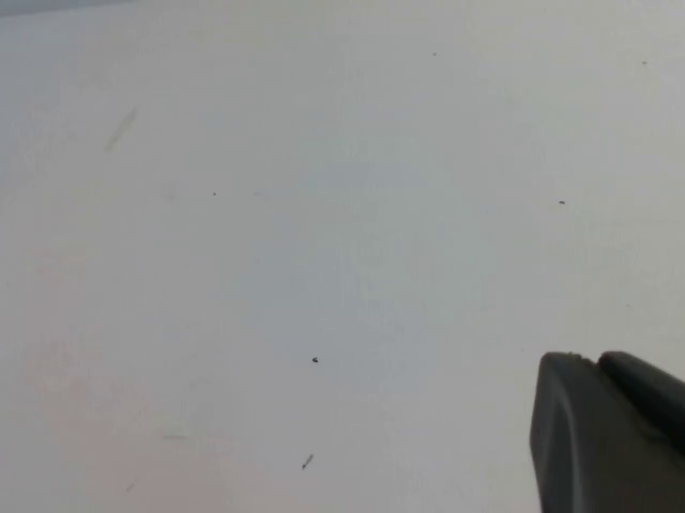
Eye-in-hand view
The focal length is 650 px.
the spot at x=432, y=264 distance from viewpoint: 33.3 centimetres
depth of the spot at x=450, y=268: 33.0 centimetres
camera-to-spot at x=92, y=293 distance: 33.0 centimetres
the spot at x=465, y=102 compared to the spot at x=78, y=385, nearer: The spot at x=78, y=385
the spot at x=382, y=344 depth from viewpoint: 29.5 centimetres
